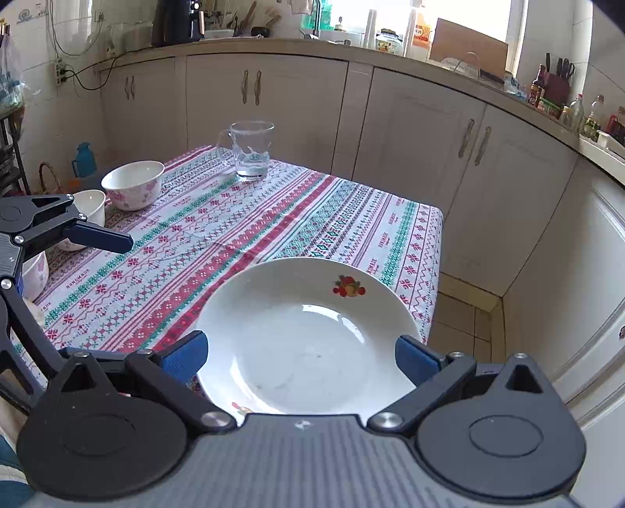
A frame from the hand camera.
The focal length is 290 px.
Would you say pixel (355, 188) is behind pixel (292, 452), depth-wise, from the camera's view? Write 1 for yes and 0 for no.
1
Would you say pixel (445, 478) is behind pixel (345, 194), depth-wise, from the camera's view? Write 1 for yes and 0 for no.
0
Would you say pixel (95, 170) is behind pixel (243, 304), depth-wise, from the camera's view? Write 1 for yes and 0 for no.
1
Camera distance of pixel (511, 80) (centimeters)?
80.8 centimeters
Judging from the image, how far is pixel (243, 304) from pixel (511, 80) (centimeters)?
139.3 centimeters
distance pixel (345, 194) and pixel (292, 452)
In centimeters, please.
48.5 centimeters
